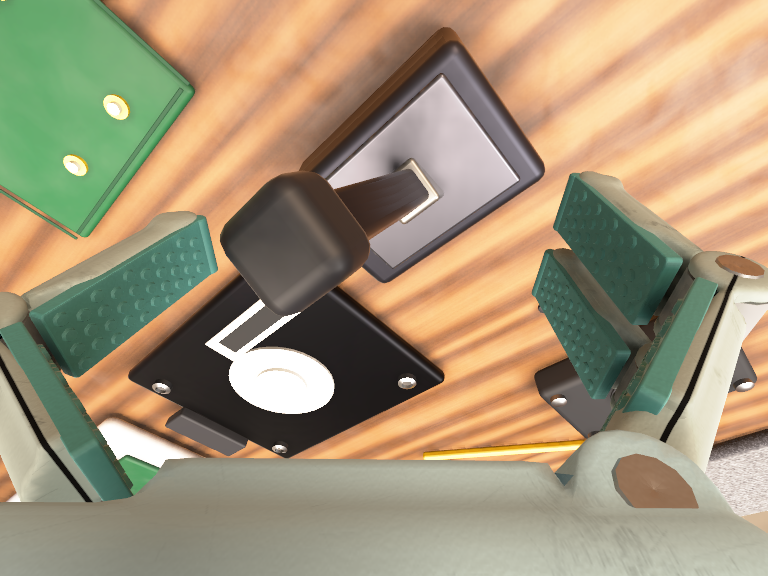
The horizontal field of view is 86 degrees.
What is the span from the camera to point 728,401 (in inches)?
18.93

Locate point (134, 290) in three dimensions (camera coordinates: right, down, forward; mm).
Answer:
(-59, 1, 97)

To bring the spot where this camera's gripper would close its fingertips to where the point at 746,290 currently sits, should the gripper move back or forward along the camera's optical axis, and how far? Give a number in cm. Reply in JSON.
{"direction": "back", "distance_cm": 5.6}

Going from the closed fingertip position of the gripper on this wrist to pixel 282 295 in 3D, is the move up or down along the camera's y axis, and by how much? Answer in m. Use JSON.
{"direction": "down", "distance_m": 0.019}

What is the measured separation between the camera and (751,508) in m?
0.61

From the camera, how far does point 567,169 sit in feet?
1.01

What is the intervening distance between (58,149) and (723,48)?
457 millimetres

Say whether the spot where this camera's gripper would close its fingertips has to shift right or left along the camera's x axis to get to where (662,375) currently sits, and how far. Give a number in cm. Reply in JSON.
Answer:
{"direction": "right", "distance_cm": 4.3}

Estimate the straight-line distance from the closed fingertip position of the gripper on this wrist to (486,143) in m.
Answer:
0.14

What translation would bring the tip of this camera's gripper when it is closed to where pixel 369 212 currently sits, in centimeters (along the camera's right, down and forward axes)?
(-0.1, -1.2, 2.8)

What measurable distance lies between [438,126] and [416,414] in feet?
1.26

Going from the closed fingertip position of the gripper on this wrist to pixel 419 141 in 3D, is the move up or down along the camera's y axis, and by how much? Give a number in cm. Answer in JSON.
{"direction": "up", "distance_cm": 6.7}

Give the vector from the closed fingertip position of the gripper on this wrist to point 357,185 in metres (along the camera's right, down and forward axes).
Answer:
(-0.006, -0.024, 0.034)

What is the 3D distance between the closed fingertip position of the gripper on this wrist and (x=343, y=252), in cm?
1.8

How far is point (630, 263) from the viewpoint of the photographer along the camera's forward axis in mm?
93

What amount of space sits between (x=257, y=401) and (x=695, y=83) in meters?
0.49

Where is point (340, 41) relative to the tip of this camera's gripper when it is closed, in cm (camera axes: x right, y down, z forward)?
(-2.3, -13.9, 12.9)

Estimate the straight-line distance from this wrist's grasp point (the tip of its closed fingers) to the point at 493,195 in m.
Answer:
0.15

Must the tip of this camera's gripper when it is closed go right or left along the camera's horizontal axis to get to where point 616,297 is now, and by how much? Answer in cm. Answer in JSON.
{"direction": "right", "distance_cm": 6.1}

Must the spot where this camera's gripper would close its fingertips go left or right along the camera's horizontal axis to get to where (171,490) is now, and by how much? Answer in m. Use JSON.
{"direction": "left", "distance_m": 0.016}
